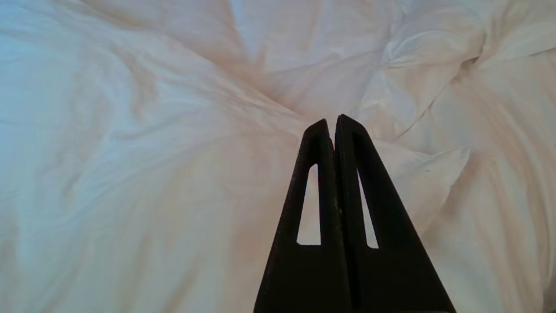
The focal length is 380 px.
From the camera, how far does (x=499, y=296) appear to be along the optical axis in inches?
13.48

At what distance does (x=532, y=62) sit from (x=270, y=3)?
42.7cm

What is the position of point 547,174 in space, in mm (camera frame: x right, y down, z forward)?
(313, 21, 419)

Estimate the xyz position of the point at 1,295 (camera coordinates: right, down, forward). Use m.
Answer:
(-0.281, 0.141, 0.400)

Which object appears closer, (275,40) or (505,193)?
(505,193)

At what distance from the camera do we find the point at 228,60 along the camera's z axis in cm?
54.6

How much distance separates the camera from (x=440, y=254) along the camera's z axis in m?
0.37

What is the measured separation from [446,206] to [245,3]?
41.7 cm

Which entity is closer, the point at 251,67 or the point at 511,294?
the point at 511,294

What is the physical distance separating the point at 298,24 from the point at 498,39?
1.049ft

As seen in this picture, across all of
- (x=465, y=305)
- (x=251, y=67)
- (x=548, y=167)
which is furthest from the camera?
(x=251, y=67)

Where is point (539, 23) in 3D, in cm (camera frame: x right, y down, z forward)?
(42.2, -21.5, 57.7)

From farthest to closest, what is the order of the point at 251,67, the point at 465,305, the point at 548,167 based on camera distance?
the point at 251,67
the point at 548,167
the point at 465,305

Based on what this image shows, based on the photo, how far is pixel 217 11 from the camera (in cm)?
57.7

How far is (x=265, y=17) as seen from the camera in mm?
569

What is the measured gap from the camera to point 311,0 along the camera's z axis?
612mm

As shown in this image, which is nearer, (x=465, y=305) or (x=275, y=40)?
(x=465, y=305)

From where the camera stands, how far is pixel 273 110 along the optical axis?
47.2cm

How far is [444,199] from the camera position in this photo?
373 millimetres

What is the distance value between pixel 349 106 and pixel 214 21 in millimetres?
251

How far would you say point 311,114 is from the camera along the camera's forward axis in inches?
19.57

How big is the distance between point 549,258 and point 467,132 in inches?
6.34

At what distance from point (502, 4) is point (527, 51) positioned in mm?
85
